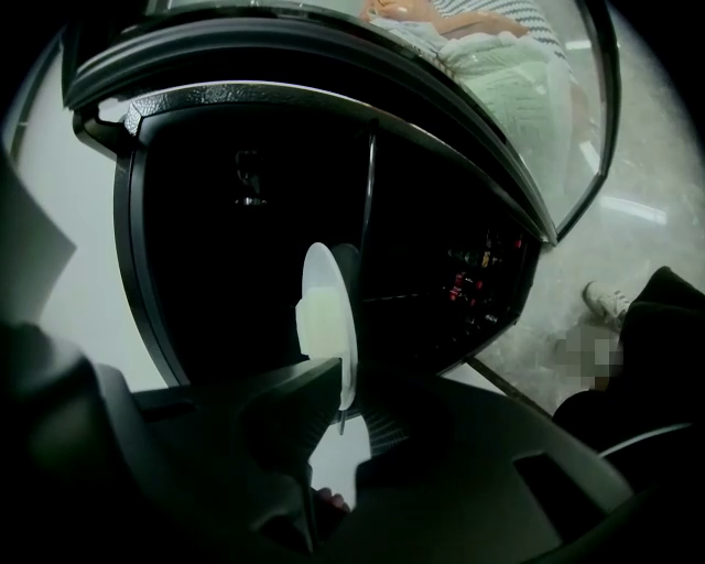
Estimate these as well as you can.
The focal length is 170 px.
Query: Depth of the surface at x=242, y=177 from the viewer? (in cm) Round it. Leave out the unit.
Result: 12
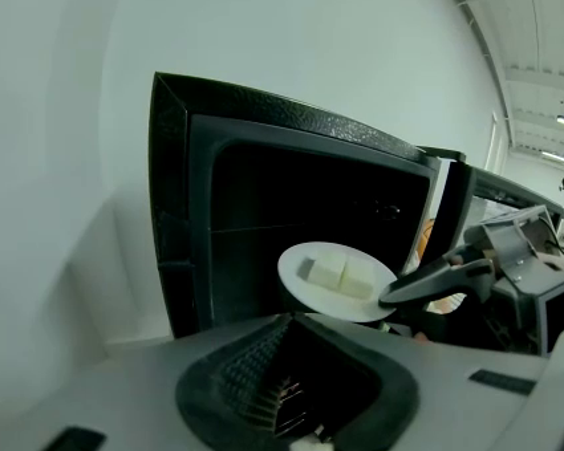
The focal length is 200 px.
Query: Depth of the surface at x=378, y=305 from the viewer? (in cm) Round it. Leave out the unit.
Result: 18
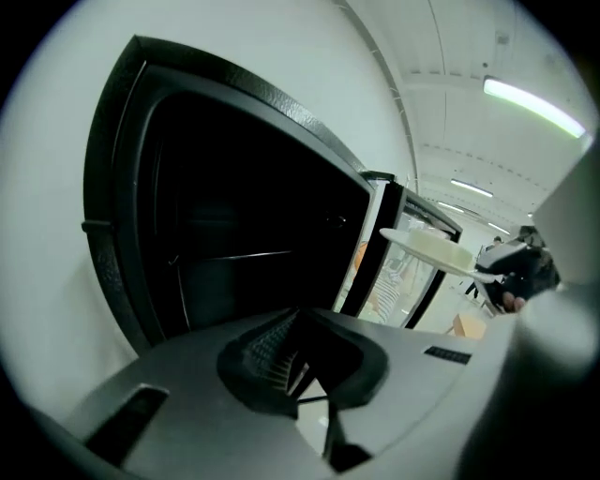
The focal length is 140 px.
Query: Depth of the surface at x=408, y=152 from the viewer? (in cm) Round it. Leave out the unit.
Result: 219
